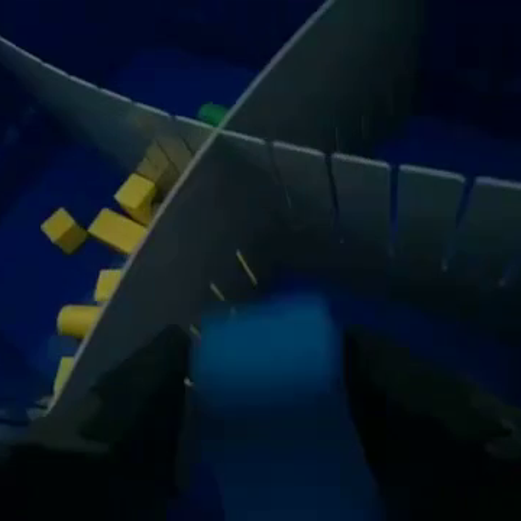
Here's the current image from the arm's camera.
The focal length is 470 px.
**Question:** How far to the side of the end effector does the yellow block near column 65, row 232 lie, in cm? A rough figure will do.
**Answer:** left 17 cm

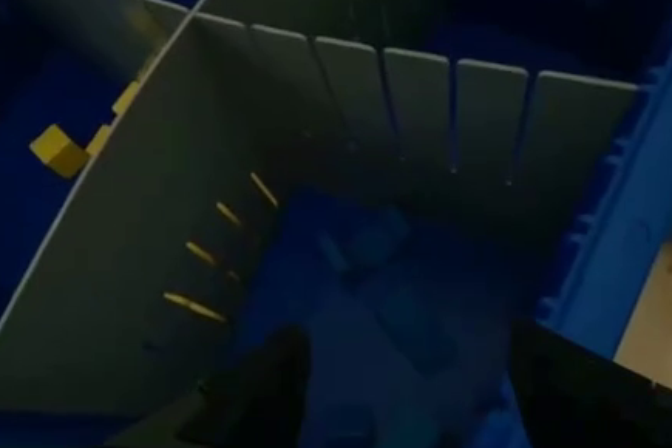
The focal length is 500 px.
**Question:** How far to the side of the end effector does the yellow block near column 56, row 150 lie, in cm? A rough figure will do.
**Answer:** left 28 cm

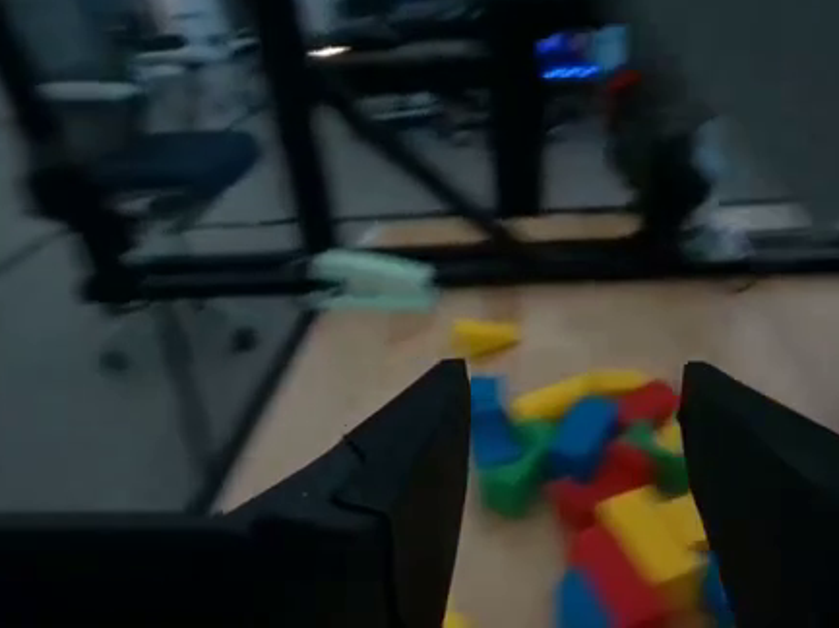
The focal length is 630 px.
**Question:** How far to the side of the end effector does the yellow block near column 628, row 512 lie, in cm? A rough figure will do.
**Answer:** right 6 cm

